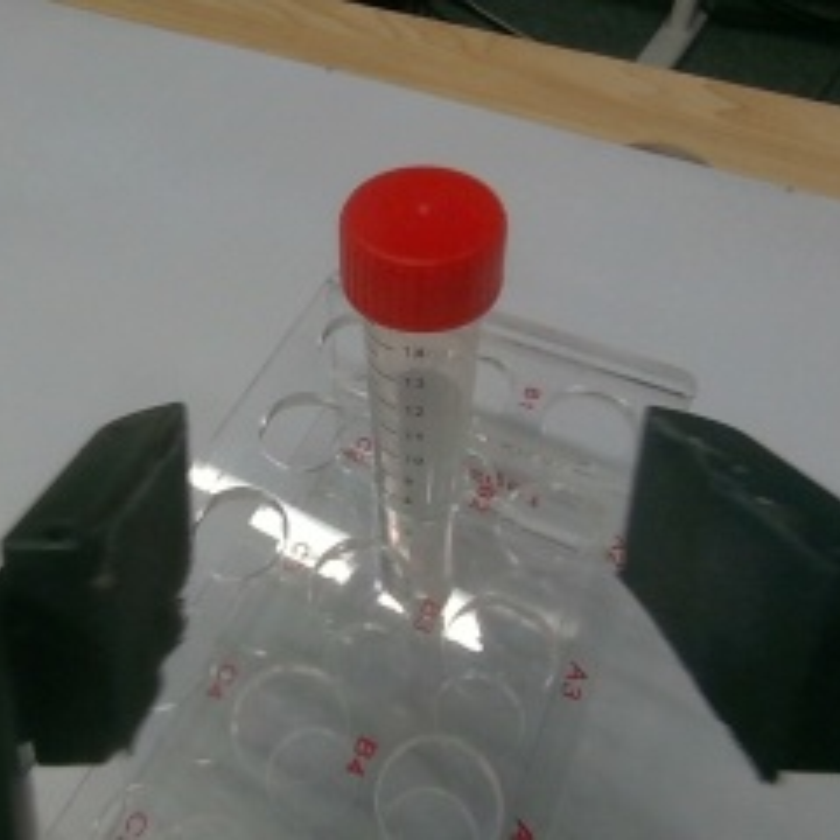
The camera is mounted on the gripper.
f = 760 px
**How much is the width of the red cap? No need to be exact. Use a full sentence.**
Measured across, the red cap comes to 2 centimetres.

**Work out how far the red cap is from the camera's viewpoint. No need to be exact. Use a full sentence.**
The camera sees the red cap at a depth of 9 centimetres.

